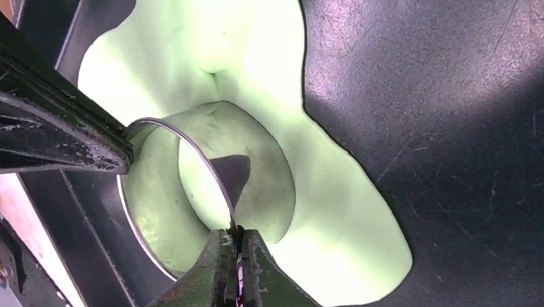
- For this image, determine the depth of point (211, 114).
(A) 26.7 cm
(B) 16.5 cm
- (B)
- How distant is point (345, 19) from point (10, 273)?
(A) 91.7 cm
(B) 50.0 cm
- (B)
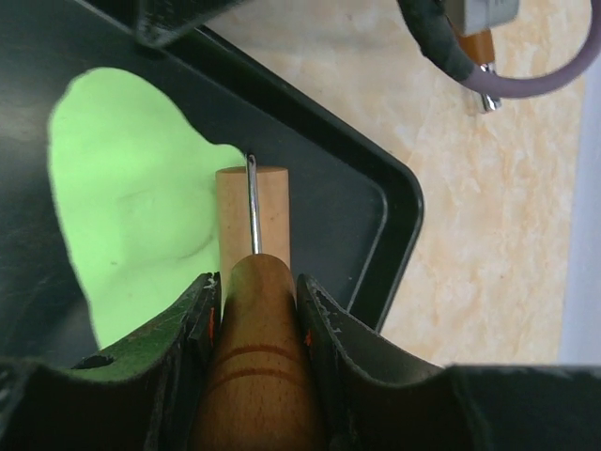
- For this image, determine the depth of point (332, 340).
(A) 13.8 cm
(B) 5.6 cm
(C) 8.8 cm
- (C)
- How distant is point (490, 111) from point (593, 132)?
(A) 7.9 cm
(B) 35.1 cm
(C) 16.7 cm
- (C)
